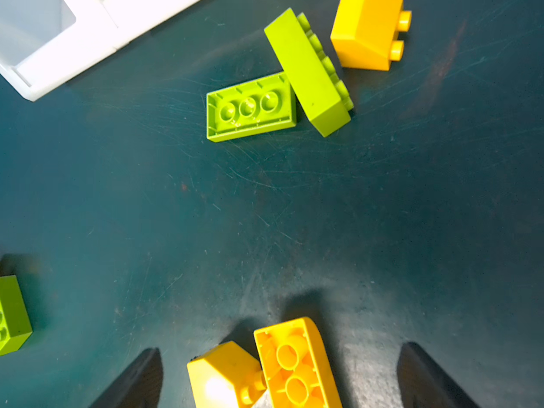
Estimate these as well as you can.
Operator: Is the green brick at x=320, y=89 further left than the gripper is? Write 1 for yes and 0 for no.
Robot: 0
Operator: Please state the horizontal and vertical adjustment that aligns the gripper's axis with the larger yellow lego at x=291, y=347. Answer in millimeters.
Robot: The gripper should go 9 mm right and 50 mm down.
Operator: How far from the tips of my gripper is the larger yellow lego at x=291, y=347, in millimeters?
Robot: Something like 71 mm.
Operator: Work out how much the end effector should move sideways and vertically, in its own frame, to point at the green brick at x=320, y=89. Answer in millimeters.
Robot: Aligning the claw with the green brick at x=320, y=89 in the tool frame takes 24 mm right and 69 mm up.
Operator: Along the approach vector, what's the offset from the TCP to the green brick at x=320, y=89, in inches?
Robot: It's 4.2 in.
